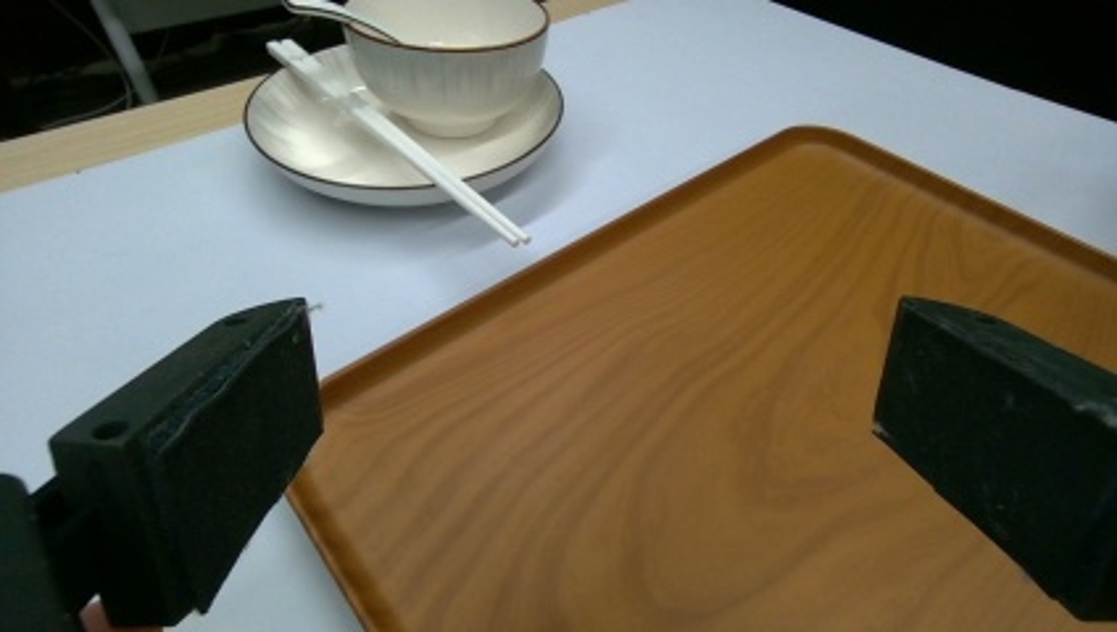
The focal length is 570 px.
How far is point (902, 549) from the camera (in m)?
0.20
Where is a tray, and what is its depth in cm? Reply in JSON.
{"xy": [599, 464], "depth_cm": 21.1}
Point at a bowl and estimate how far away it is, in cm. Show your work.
Pixel: (451, 75)
Edges: (356, 68), (538, 68)
Apparent size = 538 - 356 = 182 px
True size ~ 9.9 cm
Depth = focal length * true size / apparent size = 570 * 9.9 / 182 = 31.0 cm
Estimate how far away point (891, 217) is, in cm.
32.9
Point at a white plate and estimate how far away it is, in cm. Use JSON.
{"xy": [327, 154], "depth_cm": 33.3}
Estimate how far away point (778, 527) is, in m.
0.20
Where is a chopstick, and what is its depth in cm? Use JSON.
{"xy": [322, 82], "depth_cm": 32.9}
